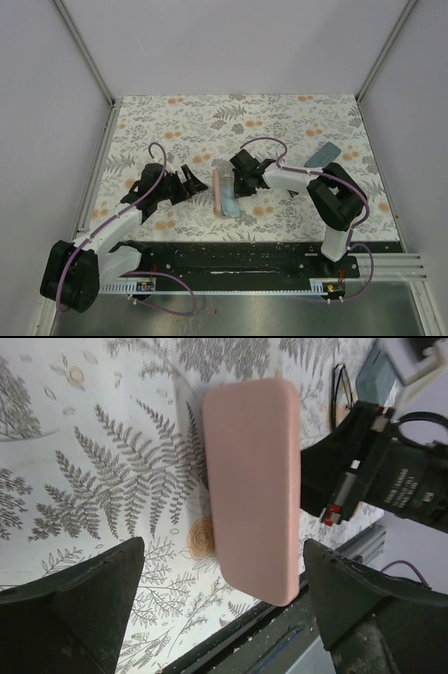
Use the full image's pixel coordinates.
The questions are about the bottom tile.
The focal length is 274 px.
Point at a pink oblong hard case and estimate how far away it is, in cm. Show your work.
Pixel: (252, 478)
Edges: (250, 380), (253, 596)
Size in the image = sqrt((253 - 250)^2 + (596 - 380)^2) = 216 px
Physical size: about 16.1 cm
Depth = focal length * physical size / size in the image = 274 * 16.1 / 216 = 20.4 cm
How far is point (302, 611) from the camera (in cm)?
45.1
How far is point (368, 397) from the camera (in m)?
0.451
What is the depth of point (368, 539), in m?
0.667
